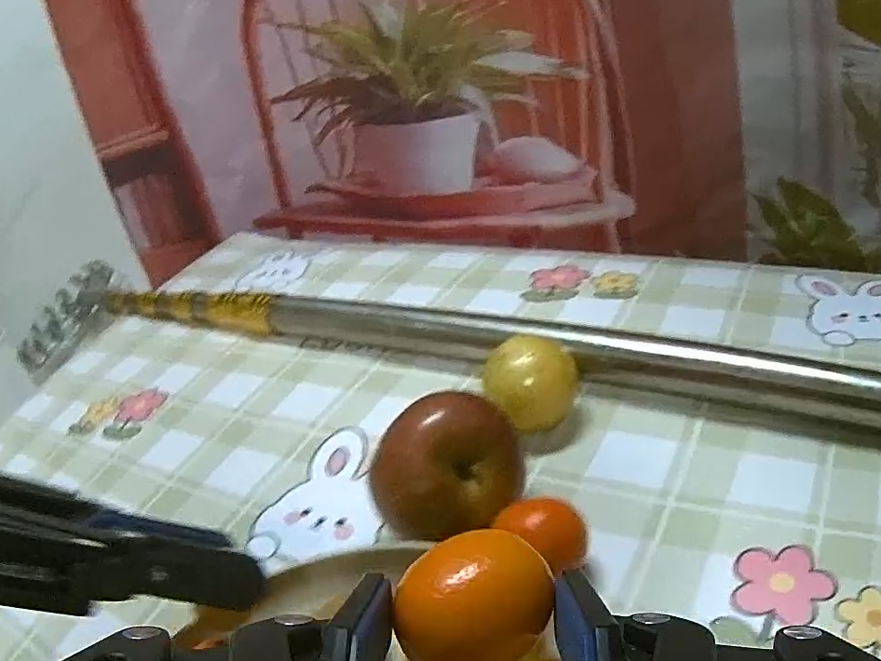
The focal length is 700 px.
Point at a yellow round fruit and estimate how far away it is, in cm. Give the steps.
Position in the image: (528, 373)
Endpoints: (500, 345), (566, 416)
Size in pixels = √((566 − 500)² + (416 − 345)²) = 97 px
Real size ≈ 4.7 cm
Distance from the camera = focal length × real size ÷ size in pixels = 700 × 4.7 ÷ 97 = 33.9 cm
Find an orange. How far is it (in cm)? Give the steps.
Position in the image: (470, 609)
Endpoints: (404, 652), (541, 557)
Size in pixels = √((541 − 404)² + (652 − 557)²) = 167 px
Real size ≈ 3.6 cm
Distance from the camera = focal length × real size ÷ size in pixels = 700 × 3.6 ÷ 167 = 15.1 cm
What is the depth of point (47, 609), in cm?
14.9
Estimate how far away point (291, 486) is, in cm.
35.5
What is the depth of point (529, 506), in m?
0.265
